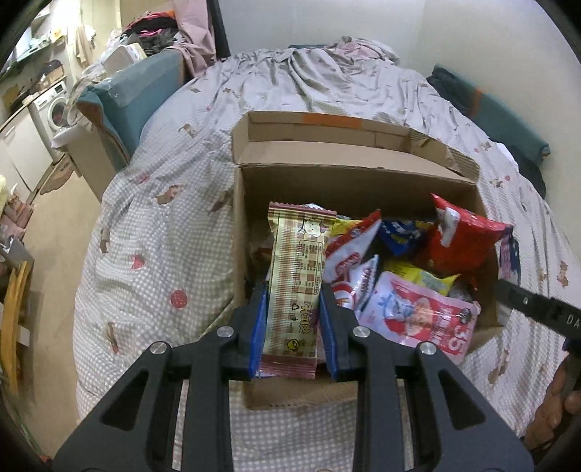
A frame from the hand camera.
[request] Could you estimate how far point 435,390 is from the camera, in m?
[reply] around 0.043m
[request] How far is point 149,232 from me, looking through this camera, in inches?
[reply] around 10.9in
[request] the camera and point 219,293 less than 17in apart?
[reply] yes
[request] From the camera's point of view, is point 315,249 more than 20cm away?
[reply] no
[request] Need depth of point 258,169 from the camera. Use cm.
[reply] around 17.4cm
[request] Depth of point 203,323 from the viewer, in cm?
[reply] around 21.9cm
